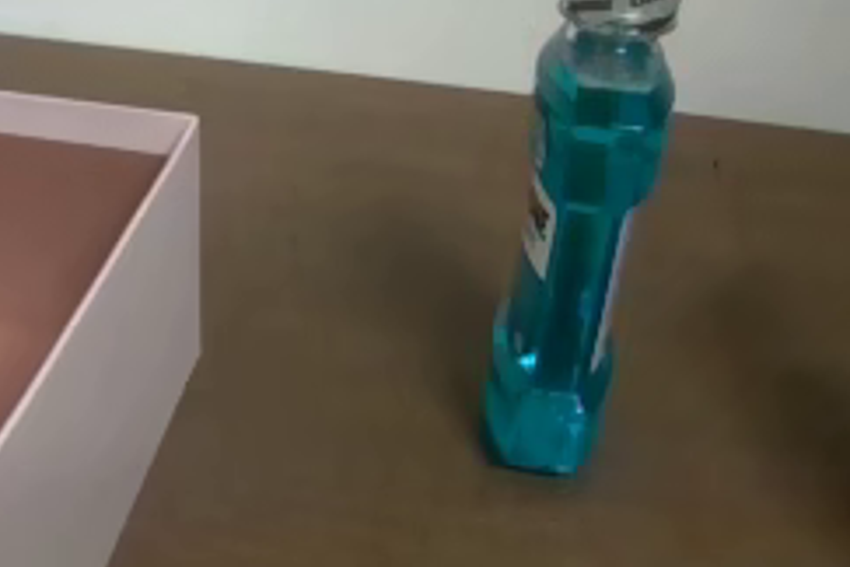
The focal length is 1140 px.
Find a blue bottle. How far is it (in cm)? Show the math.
Location: (599, 75)
Opposite edges: (534, 173), (648, 192)
Size in the image = sqrt((648 - 534)^2 + (192 - 173)^2) = 116 px
Actual size ≈ 3.2 cm
Distance from the camera = focal length * actual size / size in the image = 1140 * 3.2 / 116 = 31.4 cm
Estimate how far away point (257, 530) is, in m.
0.331
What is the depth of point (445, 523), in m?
0.340
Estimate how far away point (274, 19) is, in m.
0.624
